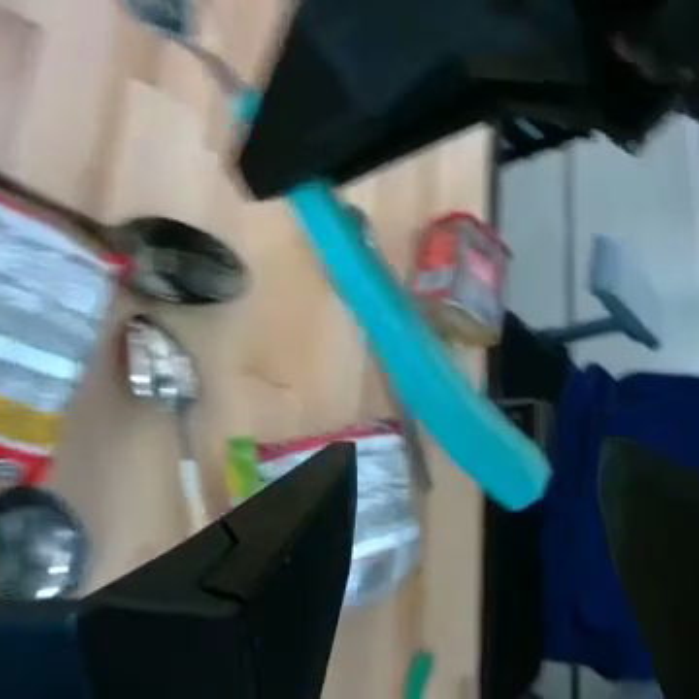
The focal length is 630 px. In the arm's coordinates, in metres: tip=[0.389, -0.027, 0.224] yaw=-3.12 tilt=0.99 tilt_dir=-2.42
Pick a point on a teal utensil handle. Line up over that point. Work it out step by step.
Teal utensil handle: pixel (490, 449)
Where the gripper would land: (43, 484)
Error right in the picture ≈ 0.018 m
Error up in the picture ≈ 0.004 m
Picture right, in the arm's axes = (cos(yaw), sin(yaw)) = (cos(-3.12), sin(-3.12)) = (-1.000, -0.022)
Picture up, in the arm's axes = (-sin(yaw), cos(yaw)) = (0.022, -1.000)
Move = error right × picture right + error up × picture up = 0.018 × (-1.000, -0.022) + 0.004 × (0.022, -1.000) = (-0.018, -0.004) m
Goal = tip + move = (0.389, -0.027) + (-0.018, -0.004) = (0.371, -0.031) m
Length of the move = √((-0.018)² + (-0.004)²) = 0.018 m
Lined up before the move (within 0.02 m)? 0.018 < 0.02, so yes
